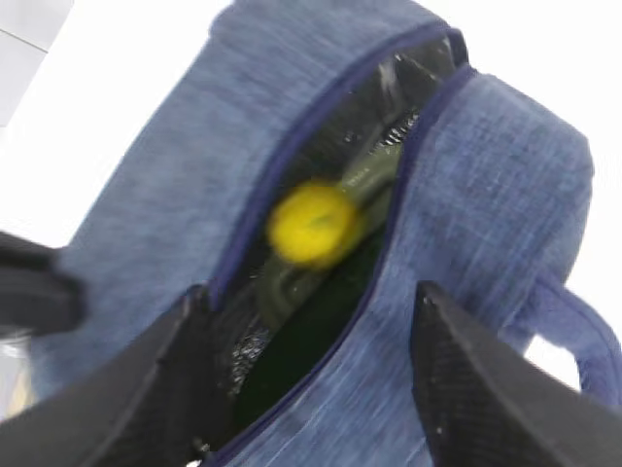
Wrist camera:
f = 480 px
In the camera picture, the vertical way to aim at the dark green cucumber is up.
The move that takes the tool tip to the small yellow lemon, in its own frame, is 0.1 in right, 0.3 in up and 1.5 in forward.
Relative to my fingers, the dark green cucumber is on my right.
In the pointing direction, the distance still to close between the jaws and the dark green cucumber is 1.9 in.
